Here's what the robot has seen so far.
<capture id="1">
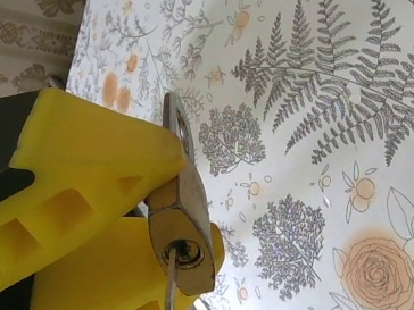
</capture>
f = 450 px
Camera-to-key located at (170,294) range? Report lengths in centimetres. 9.5 cm.
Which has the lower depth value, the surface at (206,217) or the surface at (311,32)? The surface at (206,217).
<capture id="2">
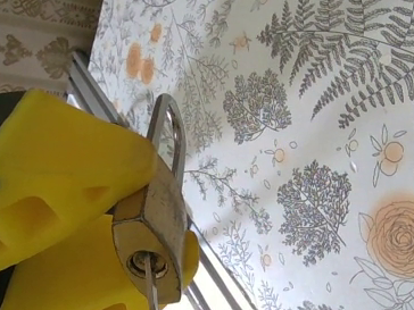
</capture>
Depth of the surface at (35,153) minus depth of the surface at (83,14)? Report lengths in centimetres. -58.2 cm.
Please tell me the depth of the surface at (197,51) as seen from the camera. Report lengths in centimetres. 39.8 cm.
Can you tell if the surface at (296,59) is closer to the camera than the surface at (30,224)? Nope.
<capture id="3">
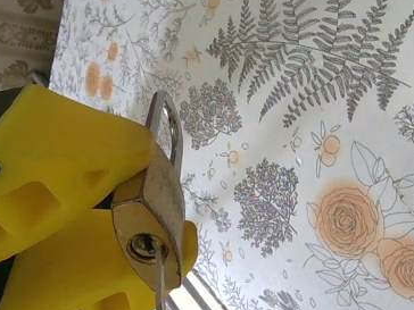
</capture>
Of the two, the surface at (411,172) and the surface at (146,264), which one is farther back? The surface at (411,172).
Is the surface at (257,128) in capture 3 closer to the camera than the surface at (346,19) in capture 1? Nope.
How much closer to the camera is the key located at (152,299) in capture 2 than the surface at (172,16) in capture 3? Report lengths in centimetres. 29.1 cm.
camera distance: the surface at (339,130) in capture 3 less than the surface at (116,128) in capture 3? Nope.
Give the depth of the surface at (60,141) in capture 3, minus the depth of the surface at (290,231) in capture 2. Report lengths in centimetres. -19.5 cm.
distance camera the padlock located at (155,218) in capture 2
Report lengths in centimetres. 9.9 cm.
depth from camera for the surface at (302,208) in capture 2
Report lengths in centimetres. 28.6 cm.
